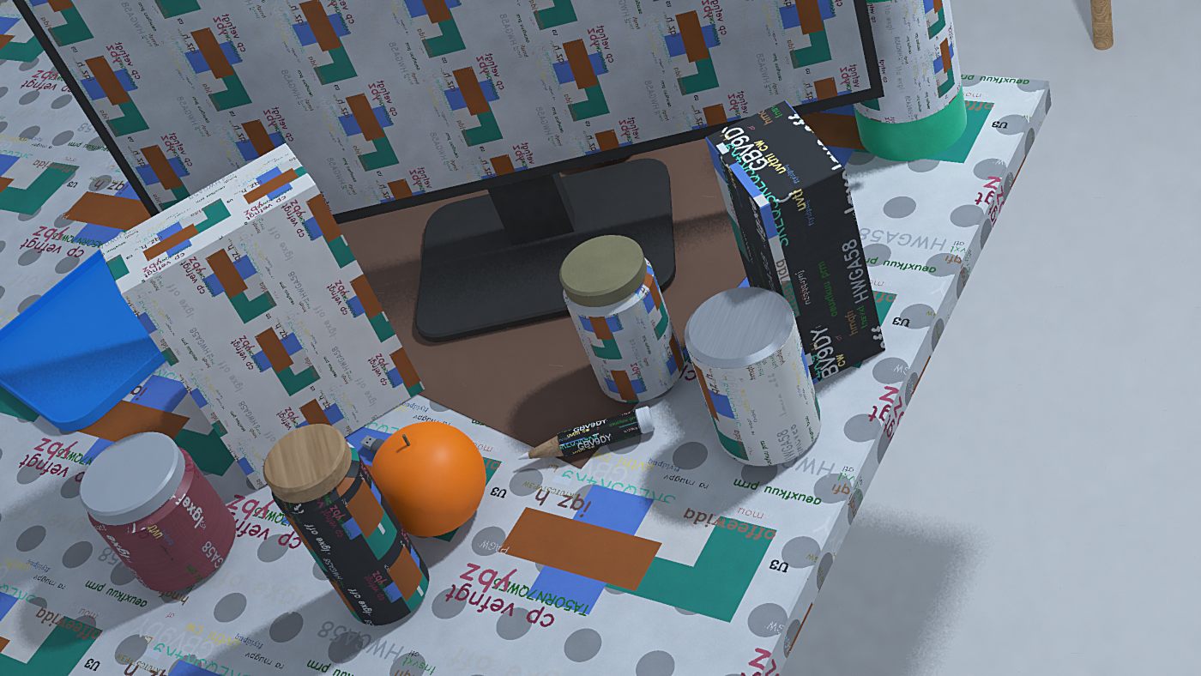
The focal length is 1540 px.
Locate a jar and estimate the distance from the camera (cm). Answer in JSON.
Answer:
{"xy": [346, 523], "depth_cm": 99.0}

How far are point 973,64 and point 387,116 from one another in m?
1.374

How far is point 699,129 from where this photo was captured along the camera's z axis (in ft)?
3.958

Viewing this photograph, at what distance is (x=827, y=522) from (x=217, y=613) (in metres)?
0.446

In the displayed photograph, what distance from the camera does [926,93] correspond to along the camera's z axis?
120.6 cm

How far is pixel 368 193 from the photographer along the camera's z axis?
124.7 cm

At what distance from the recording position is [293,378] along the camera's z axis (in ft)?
3.794

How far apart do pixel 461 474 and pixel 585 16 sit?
0.347 metres

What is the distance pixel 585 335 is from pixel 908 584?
2.521 ft

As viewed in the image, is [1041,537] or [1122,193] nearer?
[1041,537]

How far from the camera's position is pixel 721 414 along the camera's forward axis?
3.421 feet

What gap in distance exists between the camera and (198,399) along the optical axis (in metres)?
1.126

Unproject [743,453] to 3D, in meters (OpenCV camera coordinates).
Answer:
(0.098, 0.079, 1.064)

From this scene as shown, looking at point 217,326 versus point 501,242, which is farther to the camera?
point 501,242

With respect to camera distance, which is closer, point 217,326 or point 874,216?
point 217,326

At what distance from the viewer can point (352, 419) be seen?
120.4 centimetres

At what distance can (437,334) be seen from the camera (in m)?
1.250

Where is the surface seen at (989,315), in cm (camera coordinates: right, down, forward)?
(49.7, -2.9, 197.3)

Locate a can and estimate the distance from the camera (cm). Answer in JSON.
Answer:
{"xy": [754, 376], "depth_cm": 100.3}
